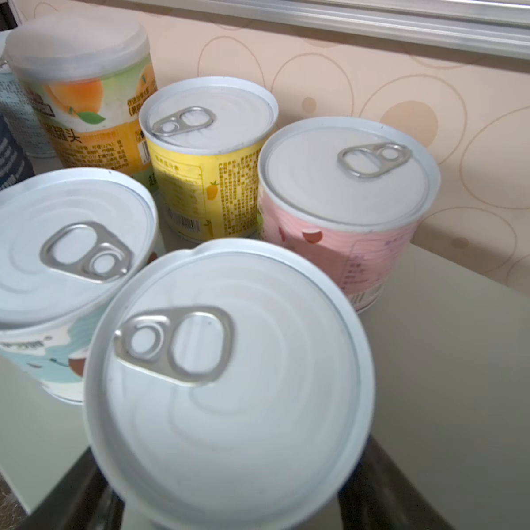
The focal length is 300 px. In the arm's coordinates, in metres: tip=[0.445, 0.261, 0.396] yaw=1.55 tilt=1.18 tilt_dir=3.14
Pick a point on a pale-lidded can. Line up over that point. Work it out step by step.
Pale-lidded can: pixel (350, 177)
Spot straight below the gripper: (230, 430)
Error right in the image ≈ 0.051 m
Error up in the image ≈ 0.083 m
Image right, in the arm's axes = (cos(yaw), sin(yaw)) = (cos(1.55), sin(1.55)) = (0.021, 1.000)
Image up, in the arm's axes = (-sin(yaw), cos(yaw)) = (-1.000, 0.021)
Move = error right · image right + error up · image up = 0.051 · (0.021, 1.000) + 0.083 · (-1.000, 0.021) = (-0.082, 0.053) m
New position = tip + move = (0.445, 0.261) + (-0.082, 0.053) = (0.363, 0.314) m
Distance to move = √((-0.082)² + 0.053²) = 0.098 m
Lined up to begin with (within 0.02 m)? 0.098 ≥ 0.02, so no
